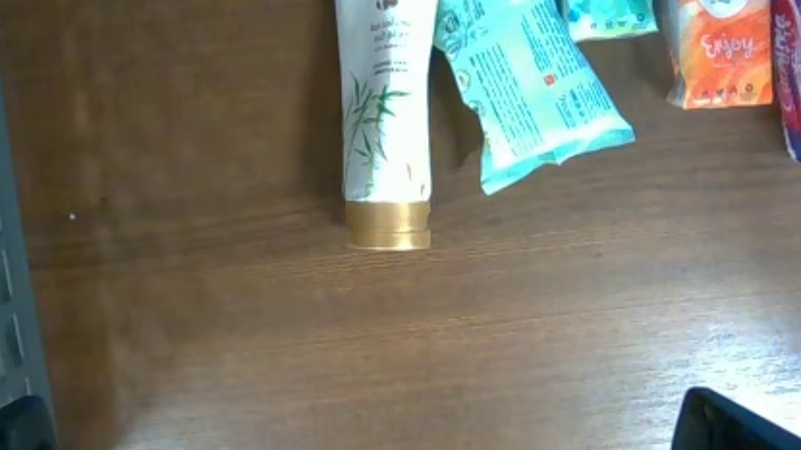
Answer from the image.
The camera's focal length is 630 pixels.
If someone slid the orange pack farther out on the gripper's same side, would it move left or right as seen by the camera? Right.
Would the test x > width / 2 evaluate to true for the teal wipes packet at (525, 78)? Yes.
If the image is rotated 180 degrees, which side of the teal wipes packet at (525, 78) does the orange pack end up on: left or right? Left.
